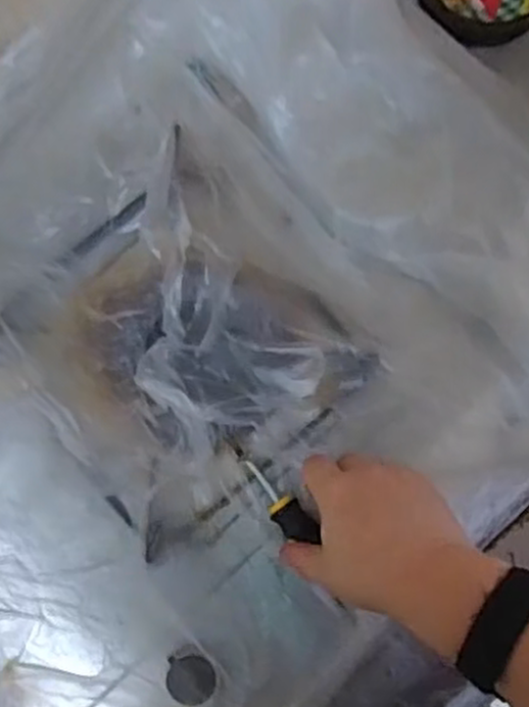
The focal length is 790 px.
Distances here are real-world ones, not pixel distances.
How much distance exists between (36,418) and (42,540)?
4.09 inches

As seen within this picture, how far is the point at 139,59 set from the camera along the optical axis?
624 mm

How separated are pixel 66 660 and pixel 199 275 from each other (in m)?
0.285

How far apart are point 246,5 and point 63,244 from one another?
8.97 inches

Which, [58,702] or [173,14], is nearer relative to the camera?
[58,702]

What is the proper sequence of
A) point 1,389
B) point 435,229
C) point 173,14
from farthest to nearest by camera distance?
point 173,14, point 435,229, point 1,389

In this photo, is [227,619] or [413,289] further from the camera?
[413,289]

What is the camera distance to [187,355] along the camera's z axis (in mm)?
546

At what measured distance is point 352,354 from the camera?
1.688ft

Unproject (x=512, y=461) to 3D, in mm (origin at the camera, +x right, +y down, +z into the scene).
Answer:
(172, 75, 536)

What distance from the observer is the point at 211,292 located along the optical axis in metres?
0.548

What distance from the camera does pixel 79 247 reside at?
1.900ft

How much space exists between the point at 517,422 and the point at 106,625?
12.57 inches

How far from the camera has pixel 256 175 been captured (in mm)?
583

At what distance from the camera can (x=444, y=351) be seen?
53.2 centimetres

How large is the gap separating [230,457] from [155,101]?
0.880ft

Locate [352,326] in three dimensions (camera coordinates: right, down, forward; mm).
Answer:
(62, -16, 556)

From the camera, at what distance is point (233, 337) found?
52.6 cm

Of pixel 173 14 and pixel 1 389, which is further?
pixel 173 14

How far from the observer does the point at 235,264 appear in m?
0.520

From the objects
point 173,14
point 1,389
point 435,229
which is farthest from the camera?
point 173,14

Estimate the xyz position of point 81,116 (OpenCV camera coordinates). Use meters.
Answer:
(-0.126, -0.158, 0.590)

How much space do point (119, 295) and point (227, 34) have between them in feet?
0.699
